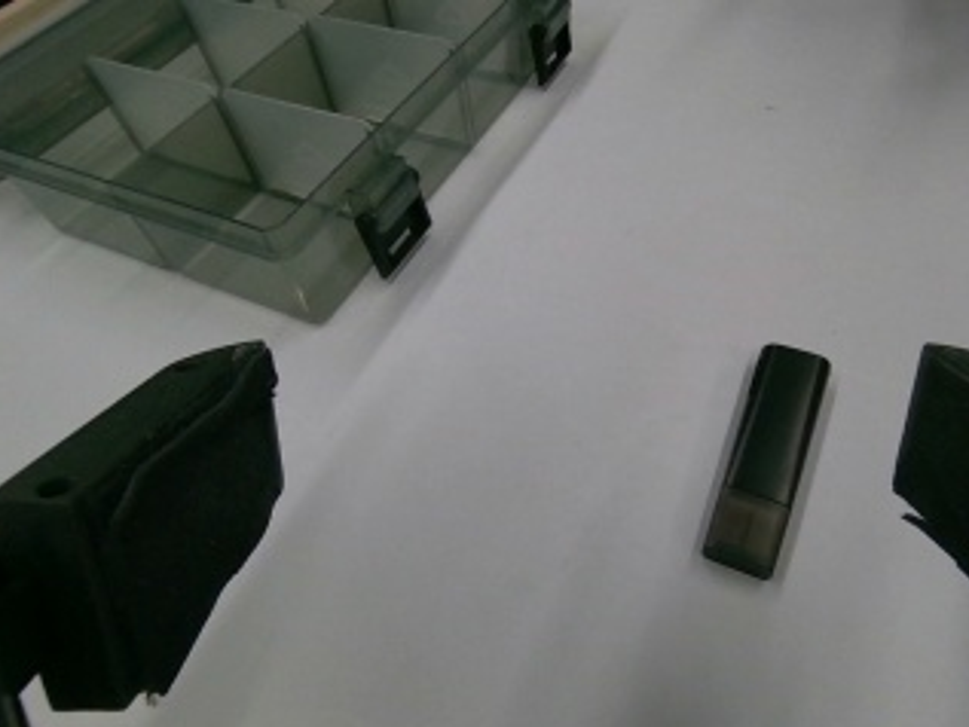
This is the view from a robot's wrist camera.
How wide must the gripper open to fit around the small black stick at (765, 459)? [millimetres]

17 millimetres

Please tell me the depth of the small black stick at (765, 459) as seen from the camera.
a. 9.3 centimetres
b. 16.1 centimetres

b

